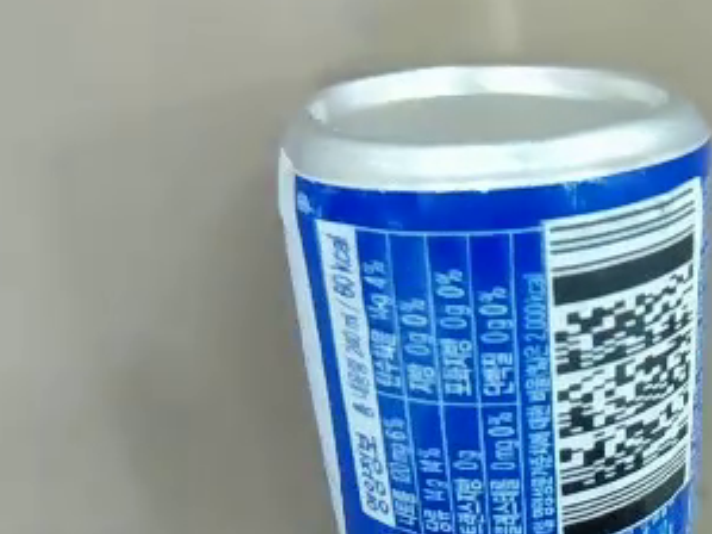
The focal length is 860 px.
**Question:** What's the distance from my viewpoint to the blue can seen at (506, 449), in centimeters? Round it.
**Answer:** 9 centimeters.

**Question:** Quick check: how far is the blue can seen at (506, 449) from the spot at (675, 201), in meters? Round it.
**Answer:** 0.03 meters.

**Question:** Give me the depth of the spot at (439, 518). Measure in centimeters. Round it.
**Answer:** 10 centimeters.

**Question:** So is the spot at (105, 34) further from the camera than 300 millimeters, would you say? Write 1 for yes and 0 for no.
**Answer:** 0

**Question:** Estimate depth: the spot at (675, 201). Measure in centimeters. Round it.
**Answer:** 9 centimeters.

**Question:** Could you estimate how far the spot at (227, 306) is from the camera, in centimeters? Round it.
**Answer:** 15 centimeters.

